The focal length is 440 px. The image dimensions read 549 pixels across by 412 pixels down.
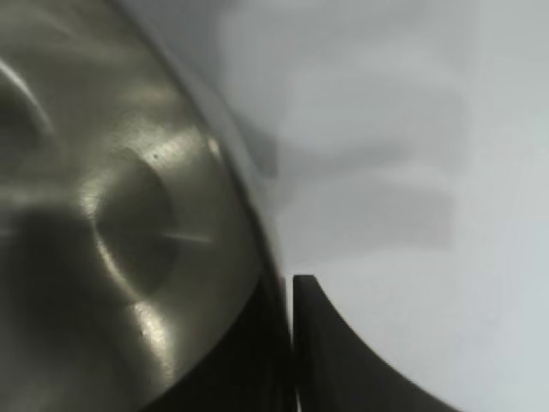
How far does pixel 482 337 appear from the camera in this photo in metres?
0.178

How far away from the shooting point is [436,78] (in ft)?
0.536

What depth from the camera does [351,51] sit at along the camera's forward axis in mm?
167

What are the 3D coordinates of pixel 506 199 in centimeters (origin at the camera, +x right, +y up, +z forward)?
(8.6, -0.1, 16.7)

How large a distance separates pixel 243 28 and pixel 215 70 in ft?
0.064

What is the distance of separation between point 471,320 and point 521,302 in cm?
2.0

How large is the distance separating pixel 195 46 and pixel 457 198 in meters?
0.120

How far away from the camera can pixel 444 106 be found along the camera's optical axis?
0.165 m

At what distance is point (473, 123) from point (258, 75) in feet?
0.274

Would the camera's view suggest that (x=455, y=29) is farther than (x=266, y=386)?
Yes

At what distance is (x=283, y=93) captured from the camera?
0.175 m

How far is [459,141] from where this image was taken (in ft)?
0.544

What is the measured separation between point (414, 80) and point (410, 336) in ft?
0.339

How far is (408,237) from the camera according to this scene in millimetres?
177

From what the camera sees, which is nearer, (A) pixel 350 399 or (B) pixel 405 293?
(A) pixel 350 399

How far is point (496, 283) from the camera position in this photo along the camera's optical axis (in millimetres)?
173

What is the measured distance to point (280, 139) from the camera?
0.587 ft

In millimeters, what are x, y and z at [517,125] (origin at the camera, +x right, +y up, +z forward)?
(87, 26, 161)

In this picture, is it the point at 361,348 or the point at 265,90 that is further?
the point at 265,90

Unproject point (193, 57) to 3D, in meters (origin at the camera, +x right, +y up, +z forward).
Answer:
(-0.034, 0.057, 0.179)

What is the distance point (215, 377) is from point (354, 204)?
11.6cm
